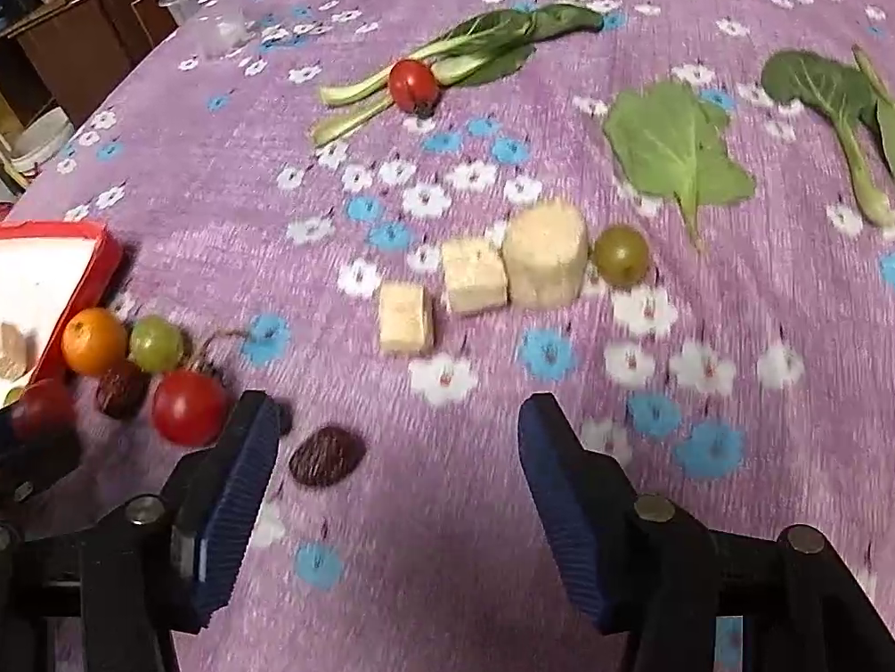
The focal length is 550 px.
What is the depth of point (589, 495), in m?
0.083
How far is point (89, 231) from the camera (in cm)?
29.7
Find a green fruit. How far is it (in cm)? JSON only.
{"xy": [621, 249], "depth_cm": 20.4}
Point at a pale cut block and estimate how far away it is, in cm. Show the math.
Location: (547, 241)
Edge pixels: (539, 203), (554, 308)
Size in pixels = √((554 - 539)² + (308 - 203)²) = 106 px
True size ≈ 4.2 cm
Distance = focal length · true size / size in pixels = 550 · 4.2 / 106 = 21.8 cm
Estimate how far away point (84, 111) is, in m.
1.527
